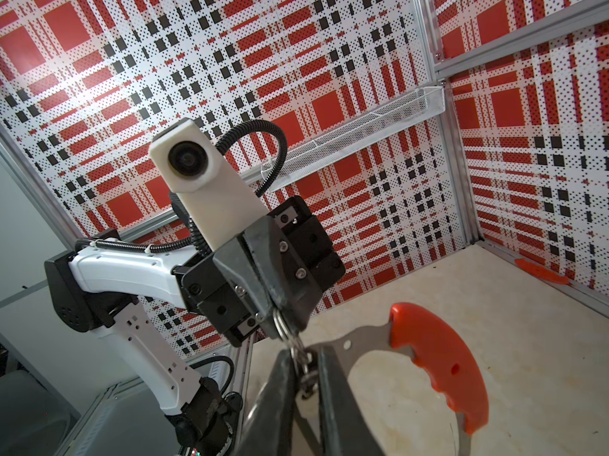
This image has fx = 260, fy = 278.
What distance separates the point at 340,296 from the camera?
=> 0.834 m
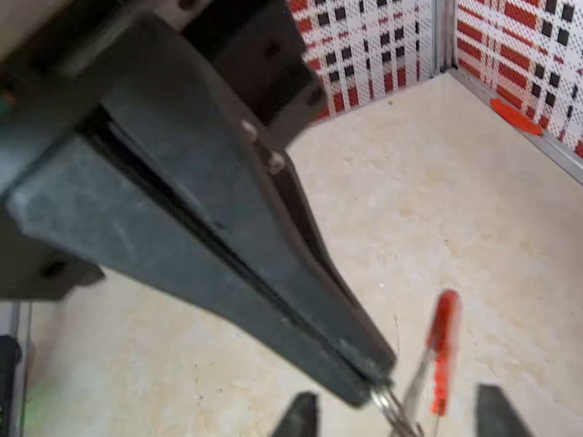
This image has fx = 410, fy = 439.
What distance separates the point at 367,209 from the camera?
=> 0.575 m
